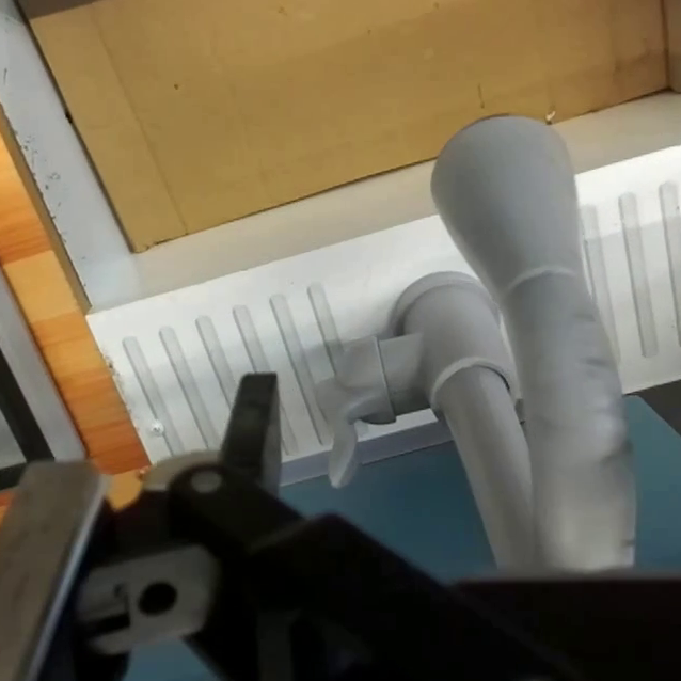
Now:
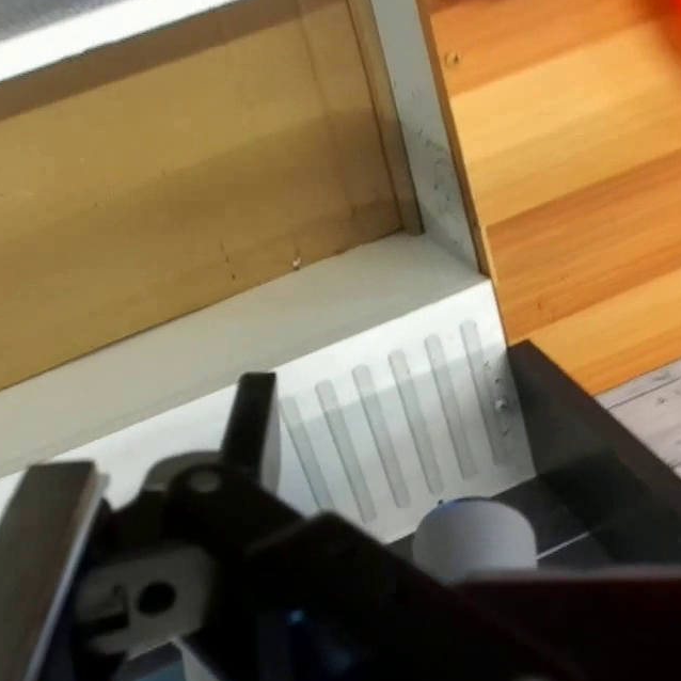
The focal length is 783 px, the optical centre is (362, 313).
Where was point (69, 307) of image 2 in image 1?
[331, 136]
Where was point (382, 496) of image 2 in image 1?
[629, 342]
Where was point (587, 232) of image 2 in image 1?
out of view
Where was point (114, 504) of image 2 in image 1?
[369, 305]
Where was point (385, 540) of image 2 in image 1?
[623, 390]
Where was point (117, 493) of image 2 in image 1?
[374, 294]
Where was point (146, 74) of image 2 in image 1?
out of view
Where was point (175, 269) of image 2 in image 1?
[433, 108]
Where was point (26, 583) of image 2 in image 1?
on the gripper
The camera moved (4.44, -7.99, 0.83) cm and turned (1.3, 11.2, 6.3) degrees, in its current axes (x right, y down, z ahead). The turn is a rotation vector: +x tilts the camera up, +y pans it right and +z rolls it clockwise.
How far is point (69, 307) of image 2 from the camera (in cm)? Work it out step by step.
Same point in image 1: (331, 136)
Lens distortion: small
Corrected for the turn = (331, 136) rotated by (-1.3, -11.2, -6.3) degrees = (156, 163)
Parallax in y = 163 − 307 = -144 px
Pixels from centre = 163 − 313 = -150 px
Depth = (focal length × move down − pixels from centre × move ahead) ÷ parallax = (783 × (-7.99) − (-150) × 0.83) ÷ (-144) = (-6256.17 − (-124.5)) ÷ (-144) = -6131.67 ÷ (-144) = 42.6 cm
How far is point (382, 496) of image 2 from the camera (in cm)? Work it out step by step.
Same point in image 1: (629, 342)
Lens distortion: small
Corrected for the turn = (629, 342) rotated by (-1.3, -11.2, -6.3) degrees = (470, 338)
Parallax in y = 338 − 496 = -158 px
Pixels from centre = 338 − 313 = 25 px
Depth = (focal length × move down − pixels from centre × move ahead) ÷ parallax = (783 × (-7.99) − 25 × 0.83) ÷ (-158) = (-6256.17 − 20.75) ÷ (-158) = -6276.92 ÷ (-158) = 39.7 cm
